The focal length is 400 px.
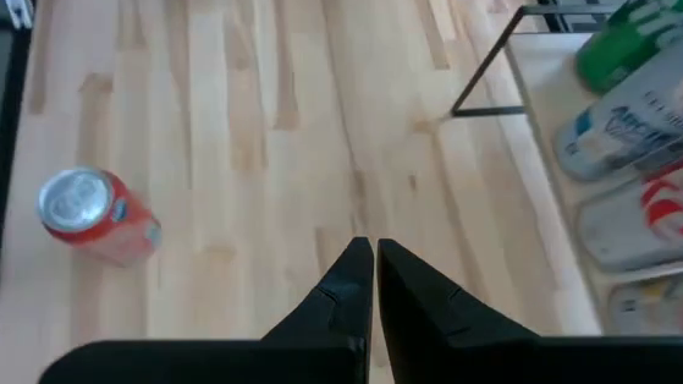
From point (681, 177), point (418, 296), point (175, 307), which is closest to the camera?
point (418, 296)

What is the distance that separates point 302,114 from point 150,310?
278 mm

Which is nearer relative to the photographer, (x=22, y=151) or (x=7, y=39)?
(x=22, y=151)

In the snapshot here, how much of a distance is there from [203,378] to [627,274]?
0.36 metres

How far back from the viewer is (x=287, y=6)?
55.5 centimetres

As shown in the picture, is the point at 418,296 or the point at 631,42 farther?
the point at 631,42

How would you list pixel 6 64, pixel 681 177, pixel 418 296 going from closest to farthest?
pixel 418 296
pixel 681 177
pixel 6 64

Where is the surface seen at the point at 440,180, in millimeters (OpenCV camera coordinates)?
(123, -15, 492)

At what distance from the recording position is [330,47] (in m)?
0.54

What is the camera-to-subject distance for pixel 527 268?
46.7 centimetres

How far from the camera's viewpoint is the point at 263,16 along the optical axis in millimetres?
543

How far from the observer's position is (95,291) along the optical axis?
39.6cm

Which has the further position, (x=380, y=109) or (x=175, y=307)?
(x=380, y=109)

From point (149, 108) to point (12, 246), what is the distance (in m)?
0.20

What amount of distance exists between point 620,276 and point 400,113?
0.30 metres

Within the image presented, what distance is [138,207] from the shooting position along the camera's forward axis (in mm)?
358

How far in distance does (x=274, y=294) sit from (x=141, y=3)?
1.387ft

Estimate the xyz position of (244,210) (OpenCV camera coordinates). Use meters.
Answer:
(-0.108, 0.021, 0.446)

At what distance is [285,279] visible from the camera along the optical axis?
1.398ft

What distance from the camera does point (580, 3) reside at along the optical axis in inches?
24.76

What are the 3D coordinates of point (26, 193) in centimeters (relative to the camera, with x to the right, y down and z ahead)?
(-33.6, 0.2, 42.0)

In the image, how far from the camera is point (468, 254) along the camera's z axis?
463 mm

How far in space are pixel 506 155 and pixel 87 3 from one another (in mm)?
583
